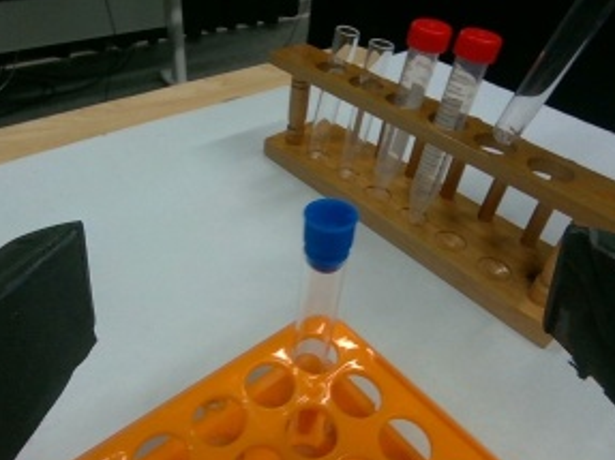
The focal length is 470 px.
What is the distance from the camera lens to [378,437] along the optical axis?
160mm

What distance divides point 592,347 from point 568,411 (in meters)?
0.185

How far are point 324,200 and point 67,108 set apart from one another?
5.879ft

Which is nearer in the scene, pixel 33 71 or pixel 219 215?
pixel 219 215

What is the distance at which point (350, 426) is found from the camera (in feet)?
0.529

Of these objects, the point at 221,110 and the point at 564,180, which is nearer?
the point at 564,180

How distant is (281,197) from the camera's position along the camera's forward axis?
1.107 feet

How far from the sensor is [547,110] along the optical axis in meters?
0.495

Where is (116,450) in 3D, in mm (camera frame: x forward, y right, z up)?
(146, -62, -71)

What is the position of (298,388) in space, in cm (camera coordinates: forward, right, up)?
(17.0, -0.3, -5.8)

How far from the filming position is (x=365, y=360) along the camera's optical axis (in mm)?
182

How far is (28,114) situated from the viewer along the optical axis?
61.97 inches

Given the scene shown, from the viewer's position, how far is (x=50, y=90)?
5.653 ft

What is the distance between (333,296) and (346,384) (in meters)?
0.050

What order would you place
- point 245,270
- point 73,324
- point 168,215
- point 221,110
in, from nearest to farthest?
1. point 73,324
2. point 245,270
3. point 168,215
4. point 221,110

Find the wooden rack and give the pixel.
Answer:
(506, 195)

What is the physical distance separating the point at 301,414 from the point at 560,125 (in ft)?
1.412

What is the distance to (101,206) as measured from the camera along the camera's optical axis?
309mm
